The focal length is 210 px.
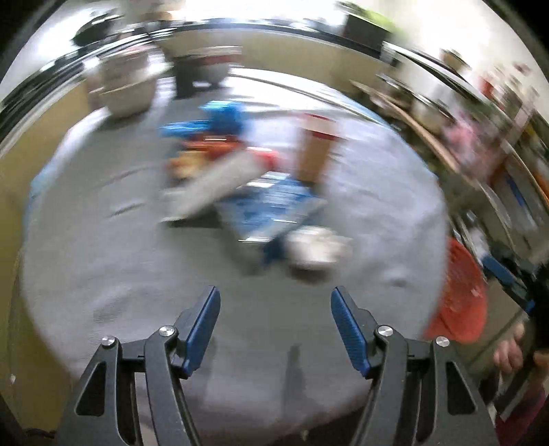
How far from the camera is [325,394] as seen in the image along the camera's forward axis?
5.81 inches

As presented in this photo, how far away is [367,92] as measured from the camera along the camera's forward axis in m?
1.082

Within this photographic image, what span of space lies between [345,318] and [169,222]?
0.202 m

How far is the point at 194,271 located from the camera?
19.1cm

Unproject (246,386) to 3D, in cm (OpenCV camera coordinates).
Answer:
(-2.3, 12.8, 14.4)

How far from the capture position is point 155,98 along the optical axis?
0.340m

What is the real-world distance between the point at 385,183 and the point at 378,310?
0.221 m

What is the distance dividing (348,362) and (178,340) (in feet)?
0.542

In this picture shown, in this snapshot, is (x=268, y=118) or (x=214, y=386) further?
(x=268, y=118)

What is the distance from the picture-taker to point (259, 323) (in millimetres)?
177

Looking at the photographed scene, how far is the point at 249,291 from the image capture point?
191mm

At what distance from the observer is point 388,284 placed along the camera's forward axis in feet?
0.709

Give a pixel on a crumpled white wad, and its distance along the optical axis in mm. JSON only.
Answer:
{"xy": [316, 247], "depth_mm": 188}

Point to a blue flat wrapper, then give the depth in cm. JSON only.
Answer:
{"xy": [275, 209], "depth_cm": 19.7}

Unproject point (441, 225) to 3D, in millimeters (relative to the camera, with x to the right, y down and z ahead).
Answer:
(293, -18, 282)

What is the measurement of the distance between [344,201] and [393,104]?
2.849 ft

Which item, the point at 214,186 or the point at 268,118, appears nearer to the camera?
the point at 214,186

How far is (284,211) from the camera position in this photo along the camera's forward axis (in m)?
0.198

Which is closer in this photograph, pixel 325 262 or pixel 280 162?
pixel 325 262
